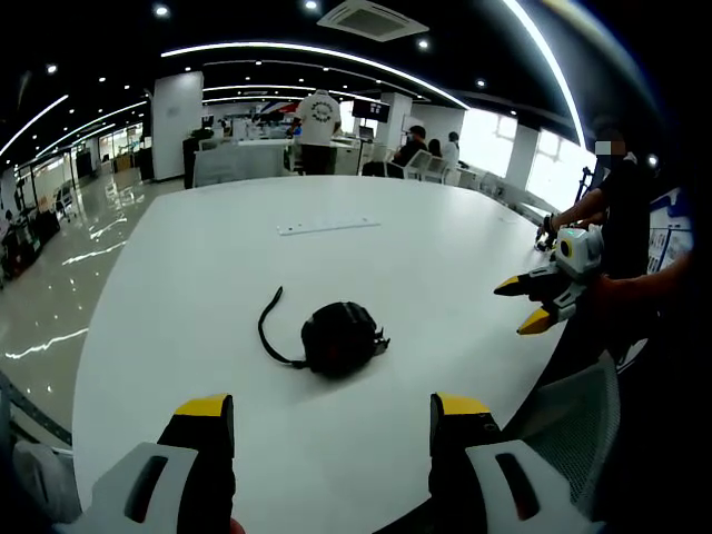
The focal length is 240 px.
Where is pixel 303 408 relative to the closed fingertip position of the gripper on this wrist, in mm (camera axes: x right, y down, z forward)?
(-49, 87, 123)

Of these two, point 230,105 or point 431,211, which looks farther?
point 230,105

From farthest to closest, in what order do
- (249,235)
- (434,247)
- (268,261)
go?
1. (434,247)
2. (249,235)
3. (268,261)

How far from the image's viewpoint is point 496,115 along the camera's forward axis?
12.025ft

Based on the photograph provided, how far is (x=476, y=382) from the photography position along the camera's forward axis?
28.3 cm

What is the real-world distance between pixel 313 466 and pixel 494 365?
0.307m

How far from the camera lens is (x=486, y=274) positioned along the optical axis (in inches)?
21.00

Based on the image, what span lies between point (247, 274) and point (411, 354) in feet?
1.026

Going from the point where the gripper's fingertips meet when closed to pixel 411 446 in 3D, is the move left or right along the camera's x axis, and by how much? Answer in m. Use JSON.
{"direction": "right", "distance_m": 0.074}

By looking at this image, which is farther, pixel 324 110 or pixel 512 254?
pixel 324 110

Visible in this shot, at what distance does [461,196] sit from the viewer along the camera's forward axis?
4.103ft

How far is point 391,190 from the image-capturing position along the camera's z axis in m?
1.005

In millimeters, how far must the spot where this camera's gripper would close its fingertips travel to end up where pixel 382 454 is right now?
161

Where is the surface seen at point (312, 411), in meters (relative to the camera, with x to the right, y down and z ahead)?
(-0.035, 0.148, 0.238)

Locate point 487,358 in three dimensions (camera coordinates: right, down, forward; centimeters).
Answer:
(23.8, 12.7, 31.8)

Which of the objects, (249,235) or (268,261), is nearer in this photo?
(268,261)

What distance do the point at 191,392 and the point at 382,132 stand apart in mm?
6540

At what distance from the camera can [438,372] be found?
296 mm

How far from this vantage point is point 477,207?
112.3 centimetres

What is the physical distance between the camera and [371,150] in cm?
370.6

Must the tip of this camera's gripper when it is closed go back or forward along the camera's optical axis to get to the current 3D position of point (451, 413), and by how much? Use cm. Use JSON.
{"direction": "back", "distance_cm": 3.8}

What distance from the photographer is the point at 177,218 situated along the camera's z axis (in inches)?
22.50

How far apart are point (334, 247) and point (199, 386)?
38.9 cm

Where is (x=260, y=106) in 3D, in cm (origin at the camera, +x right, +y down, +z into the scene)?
(-247.8, -531.1, 537.5)

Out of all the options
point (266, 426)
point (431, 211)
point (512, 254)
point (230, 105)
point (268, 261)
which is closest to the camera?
point (266, 426)

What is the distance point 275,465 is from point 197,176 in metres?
1.126

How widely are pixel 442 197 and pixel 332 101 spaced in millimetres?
2279
